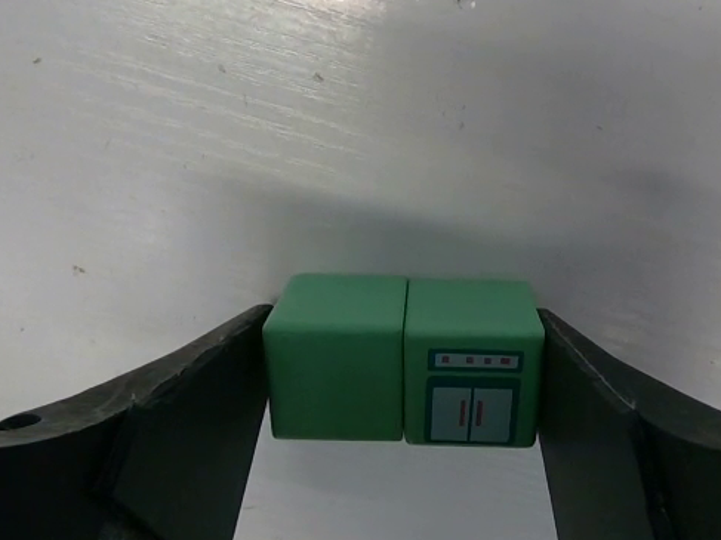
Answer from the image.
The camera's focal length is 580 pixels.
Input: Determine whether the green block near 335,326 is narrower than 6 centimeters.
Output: yep
